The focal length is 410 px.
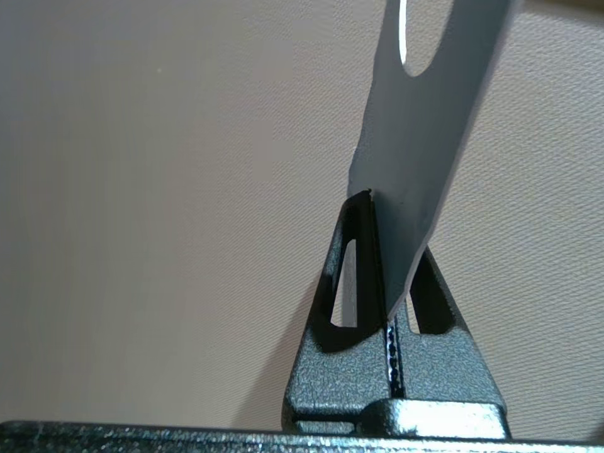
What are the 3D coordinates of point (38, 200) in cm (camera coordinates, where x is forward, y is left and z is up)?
(40.8, 25.2, 2.5)

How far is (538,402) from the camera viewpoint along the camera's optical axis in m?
0.14

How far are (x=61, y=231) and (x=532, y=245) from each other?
39.0 cm

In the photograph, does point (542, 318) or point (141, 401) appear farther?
point (141, 401)

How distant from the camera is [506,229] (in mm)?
130

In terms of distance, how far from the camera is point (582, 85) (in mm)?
108

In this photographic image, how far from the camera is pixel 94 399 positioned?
424mm

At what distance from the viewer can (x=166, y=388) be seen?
316 mm

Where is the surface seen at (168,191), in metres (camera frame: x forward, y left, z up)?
(0.257, 0.081, 0.022)

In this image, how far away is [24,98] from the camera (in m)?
0.38

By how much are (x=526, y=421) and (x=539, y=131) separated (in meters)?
0.10

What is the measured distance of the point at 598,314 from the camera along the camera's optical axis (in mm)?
117

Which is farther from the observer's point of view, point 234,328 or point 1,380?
point 1,380

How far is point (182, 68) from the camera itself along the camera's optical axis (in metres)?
0.22

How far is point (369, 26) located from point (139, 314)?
0.27m

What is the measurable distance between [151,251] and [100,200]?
2.83 inches

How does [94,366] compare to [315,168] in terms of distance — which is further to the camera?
[94,366]
